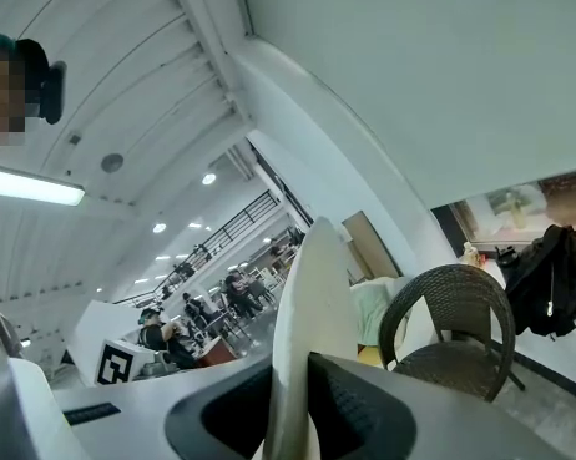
I need the actual distance from the spot at (367, 314) to the spot at (402, 312), not the on-screen one.
=> 18.3 in
In this photo, does the spot at (345, 157) lie less than 20 in from the point the shot was taken from? Return a boolean.
=> False
Estimate how far the spot at (448, 233) lies from the spot at (345, 157) in the physical scene.
=> 30.5 in
Where along the depth axis is the spot at (367, 314), counting from the camera?
=> 43.3 in
